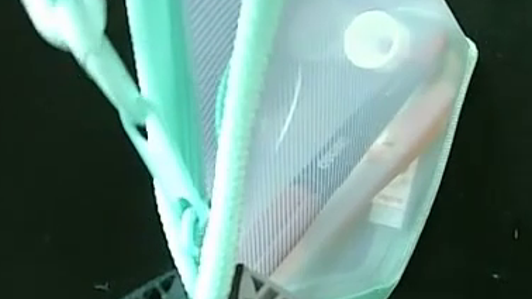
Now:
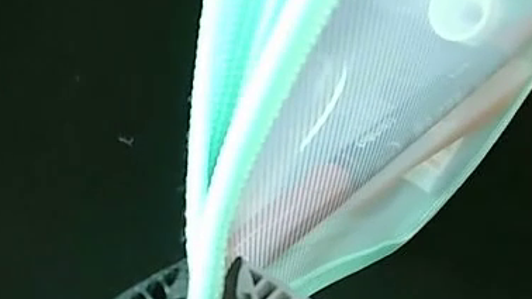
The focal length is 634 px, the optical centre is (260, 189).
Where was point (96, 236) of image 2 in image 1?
out of view
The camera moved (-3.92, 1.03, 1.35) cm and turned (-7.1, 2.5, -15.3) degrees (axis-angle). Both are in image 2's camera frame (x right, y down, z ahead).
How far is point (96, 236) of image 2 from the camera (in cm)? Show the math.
Same point in image 1: out of view, so can't triangulate
Estimated depth ~ 36.4 cm
